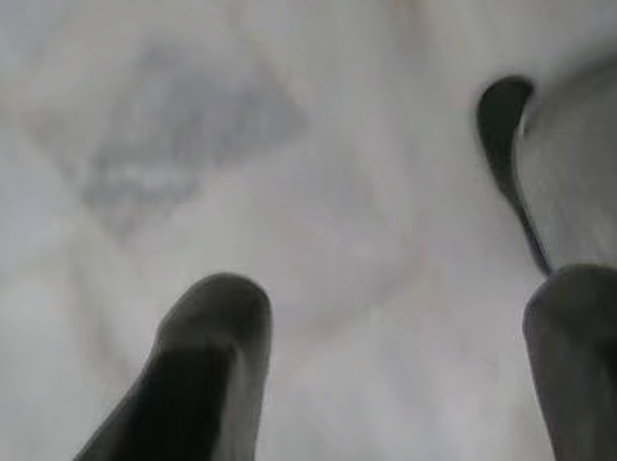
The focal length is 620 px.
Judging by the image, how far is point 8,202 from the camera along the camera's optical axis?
2.145ft

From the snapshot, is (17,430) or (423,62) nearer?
(423,62)

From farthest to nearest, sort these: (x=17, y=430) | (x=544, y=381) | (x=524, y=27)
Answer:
(x=17, y=430) → (x=524, y=27) → (x=544, y=381)

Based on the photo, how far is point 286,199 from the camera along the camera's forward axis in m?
0.597

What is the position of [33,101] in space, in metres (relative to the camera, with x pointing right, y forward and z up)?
(-0.265, 0.630, 0.123)

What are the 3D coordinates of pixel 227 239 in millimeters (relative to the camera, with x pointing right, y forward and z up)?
(-78, 615, -10)

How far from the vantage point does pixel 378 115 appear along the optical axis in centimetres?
57.0

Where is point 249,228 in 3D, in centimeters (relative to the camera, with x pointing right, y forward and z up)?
(-5.6, 60.9, 0.0)

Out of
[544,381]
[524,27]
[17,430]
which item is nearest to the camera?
[544,381]

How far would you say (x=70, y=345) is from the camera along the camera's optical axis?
665mm

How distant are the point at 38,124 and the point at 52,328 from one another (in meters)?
0.208

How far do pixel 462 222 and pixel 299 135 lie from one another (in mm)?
169

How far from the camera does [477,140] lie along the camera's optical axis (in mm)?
552

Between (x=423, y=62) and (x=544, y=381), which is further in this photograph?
(x=423, y=62)

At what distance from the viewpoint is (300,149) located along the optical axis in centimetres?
58.8

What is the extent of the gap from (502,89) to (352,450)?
0.373m

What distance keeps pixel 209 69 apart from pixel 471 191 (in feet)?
0.870

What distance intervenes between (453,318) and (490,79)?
217 mm

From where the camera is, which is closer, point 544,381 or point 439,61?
point 544,381

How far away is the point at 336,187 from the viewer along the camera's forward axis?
1.923 feet

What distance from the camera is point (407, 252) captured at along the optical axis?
57.9cm

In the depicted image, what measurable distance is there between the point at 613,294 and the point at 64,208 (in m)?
0.629

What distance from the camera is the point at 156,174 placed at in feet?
2.032
